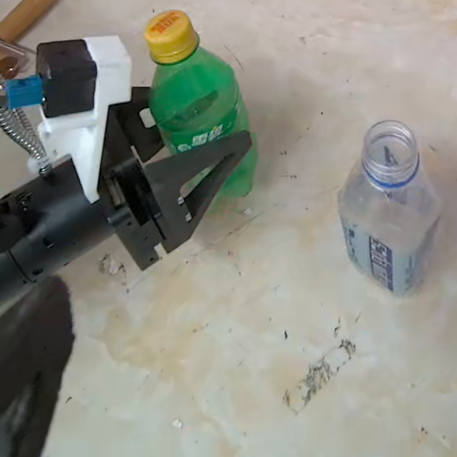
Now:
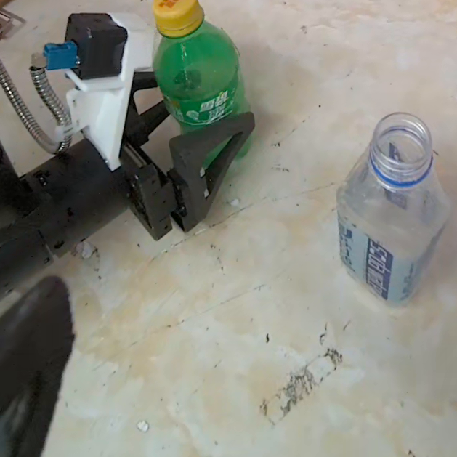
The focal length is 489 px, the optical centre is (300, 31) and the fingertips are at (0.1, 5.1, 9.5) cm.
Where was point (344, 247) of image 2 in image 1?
[349, 245]
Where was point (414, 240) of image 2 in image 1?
[410, 235]
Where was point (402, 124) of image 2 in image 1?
[389, 130]
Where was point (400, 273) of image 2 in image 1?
[401, 266]
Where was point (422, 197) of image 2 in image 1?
[419, 193]
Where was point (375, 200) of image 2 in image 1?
[371, 201]
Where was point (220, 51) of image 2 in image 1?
[214, 74]
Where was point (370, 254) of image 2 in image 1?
[372, 251]
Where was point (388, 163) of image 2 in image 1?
[378, 168]
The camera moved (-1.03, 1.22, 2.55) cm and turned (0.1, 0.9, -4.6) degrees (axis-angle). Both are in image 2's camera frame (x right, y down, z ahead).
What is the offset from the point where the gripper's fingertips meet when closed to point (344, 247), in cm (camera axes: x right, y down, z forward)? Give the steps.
In image 1: (349, 245)
Lens distortion: small, but non-square pixels can throw off triangulation
Estimated depth ≈ 30.7 cm
Right of the camera ≈ 2.7 cm
Down from the camera ≈ 12.6 cm
Offset = (right, down, depth) - fingertips = (2.7, 12.6, 30.7) - (0.1, 5.1, 9.5) = (2.6, 7.5, 21.2) cm
Is that point where the fingertips would close? no
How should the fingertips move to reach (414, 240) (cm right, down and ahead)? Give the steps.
In image 1: (410, 235)
Lens distortion: small
With the camera's turn undone = (410, 235) rotated by (-0.1, -0.9, 4.6) degrees = (385, 243)
Shift in x = 385 - 414 = -29 px
Pixels from centre = 385 - 300 = 85 px
Depth = (focal length * move right - pixels from centre * move ahead) / shift = (489 * (-1.03) - 85 * 2.55) / (-29) = (-503.67 - 216.75) / (-29) = -720.42 / (-29) = 24.8 cm
Right of the camera ≈ 5.8 cm
Down from the camera ≈ 9.9 cm
Offset = (right, down, depth) - fingertips = (5.8, 9.9, 24.8) - (0.1, 5.1, 9.5) = (5.7, 4.8, 15.3) cm
Is that point where the fingertips would close? no
